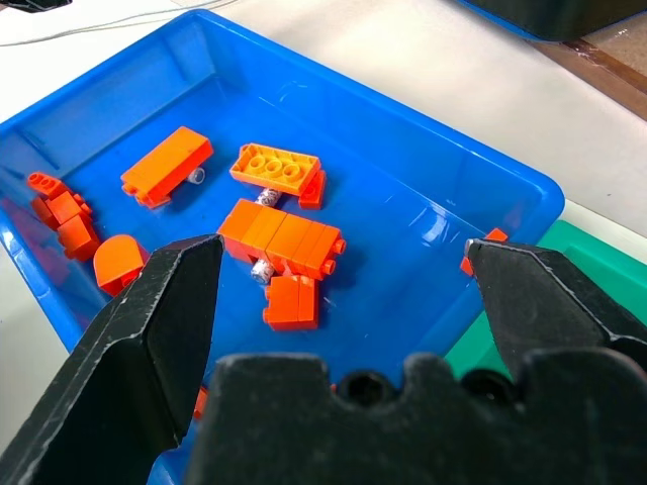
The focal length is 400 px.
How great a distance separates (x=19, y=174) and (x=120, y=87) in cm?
10.1

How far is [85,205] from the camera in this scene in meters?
0.289

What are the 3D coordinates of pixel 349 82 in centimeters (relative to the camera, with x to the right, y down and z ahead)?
(1.9, -9.9, 24.8)

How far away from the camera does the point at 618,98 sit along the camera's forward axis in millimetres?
294

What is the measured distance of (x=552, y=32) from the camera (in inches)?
11.91

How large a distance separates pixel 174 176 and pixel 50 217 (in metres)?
0.097

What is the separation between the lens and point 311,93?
0.889 ft

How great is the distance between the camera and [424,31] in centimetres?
37.7

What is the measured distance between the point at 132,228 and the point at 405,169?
0.635ft

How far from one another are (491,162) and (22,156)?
323 mm

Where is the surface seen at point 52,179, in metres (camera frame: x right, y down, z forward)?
(-0.200, -0.047, 0.298)

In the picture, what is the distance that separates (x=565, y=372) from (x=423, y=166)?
201 millimetres

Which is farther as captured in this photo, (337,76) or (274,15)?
(274,15)

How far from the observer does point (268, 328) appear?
22.4cm

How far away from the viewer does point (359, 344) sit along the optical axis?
212 mm

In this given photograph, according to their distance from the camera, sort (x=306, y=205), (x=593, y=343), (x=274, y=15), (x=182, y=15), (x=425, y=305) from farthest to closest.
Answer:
(x=274, y=15), (x=182, y=15), (x=306, y=205), (x=425, y=305), (x=593, y=343)

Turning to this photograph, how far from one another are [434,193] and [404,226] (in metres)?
0.027

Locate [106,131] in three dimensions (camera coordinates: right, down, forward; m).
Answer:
(-0.174, -0.091, 0.326)

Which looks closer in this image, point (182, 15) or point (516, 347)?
point (516, 347)

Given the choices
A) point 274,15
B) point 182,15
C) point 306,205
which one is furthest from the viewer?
point 274,15

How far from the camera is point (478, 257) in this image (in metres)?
0.098

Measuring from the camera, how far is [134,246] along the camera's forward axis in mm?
241

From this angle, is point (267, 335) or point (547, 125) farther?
point (547, 125)
